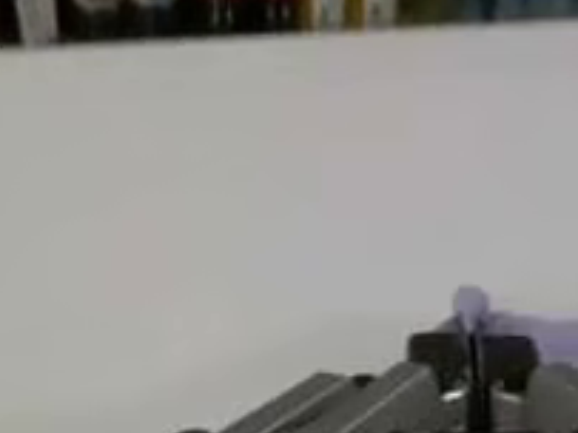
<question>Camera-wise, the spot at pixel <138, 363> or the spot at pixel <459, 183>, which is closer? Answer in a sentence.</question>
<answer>The spot at pixel <138, 363> is in front.</answer>
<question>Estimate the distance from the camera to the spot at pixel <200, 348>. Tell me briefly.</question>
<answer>About 10.4 inches.</answer>
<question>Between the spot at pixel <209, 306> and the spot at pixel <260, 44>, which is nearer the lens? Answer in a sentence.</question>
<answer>The spot at pixel <209, 306> is in front.</answer>
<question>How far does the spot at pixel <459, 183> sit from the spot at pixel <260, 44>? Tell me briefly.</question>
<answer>Roughly 4.8 inches in a straight line.</answer>
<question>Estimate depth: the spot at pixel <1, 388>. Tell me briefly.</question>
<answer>10.0 inches.</answer>
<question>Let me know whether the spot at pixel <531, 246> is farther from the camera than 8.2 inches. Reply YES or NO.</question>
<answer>YES</answer>
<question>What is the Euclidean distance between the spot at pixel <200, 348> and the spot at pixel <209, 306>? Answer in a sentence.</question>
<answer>The distance is about 0.6 inches.</answer>
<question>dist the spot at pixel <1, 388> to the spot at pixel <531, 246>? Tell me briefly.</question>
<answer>Close to 6.2 inches.</answer>
